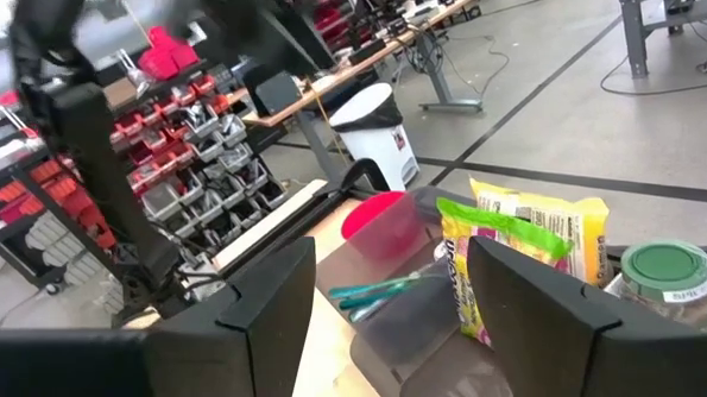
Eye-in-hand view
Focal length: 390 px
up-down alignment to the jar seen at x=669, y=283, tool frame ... 3.1 inches down
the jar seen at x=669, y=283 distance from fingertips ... 8.5 inches
